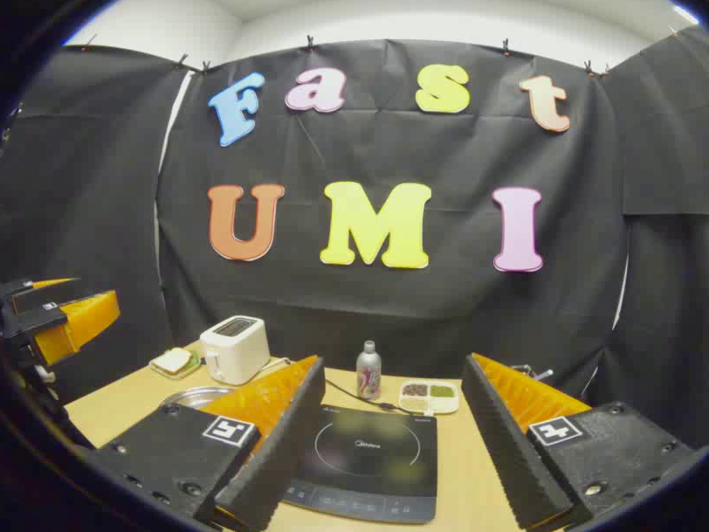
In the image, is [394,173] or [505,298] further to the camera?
[394,173]

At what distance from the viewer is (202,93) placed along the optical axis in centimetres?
104.5

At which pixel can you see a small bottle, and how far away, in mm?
[369,369], 676 mm

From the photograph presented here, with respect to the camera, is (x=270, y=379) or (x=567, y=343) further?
(x=567, y=343)

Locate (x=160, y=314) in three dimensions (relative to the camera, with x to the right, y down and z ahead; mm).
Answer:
(-948, 275, 1095)

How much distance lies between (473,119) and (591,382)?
1.252m

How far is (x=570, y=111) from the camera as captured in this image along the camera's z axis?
2.239ft

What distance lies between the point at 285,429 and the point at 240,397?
0.033m

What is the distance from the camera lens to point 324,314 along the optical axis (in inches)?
38.91

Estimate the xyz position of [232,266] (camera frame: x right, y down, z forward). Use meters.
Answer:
(-0.487, 0.009, 1.047)

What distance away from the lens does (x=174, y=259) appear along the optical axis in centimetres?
109.7

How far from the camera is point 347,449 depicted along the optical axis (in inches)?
17.60

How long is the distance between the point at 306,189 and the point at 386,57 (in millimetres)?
761

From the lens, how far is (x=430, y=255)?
2.927 feet

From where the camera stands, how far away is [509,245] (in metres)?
0.802

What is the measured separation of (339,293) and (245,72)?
1303 millimetres

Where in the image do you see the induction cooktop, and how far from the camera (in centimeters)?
[367,459], 41.0 centimeters

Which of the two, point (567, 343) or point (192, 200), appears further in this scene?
point (192, 200)

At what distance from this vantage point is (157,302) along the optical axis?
1081 mm
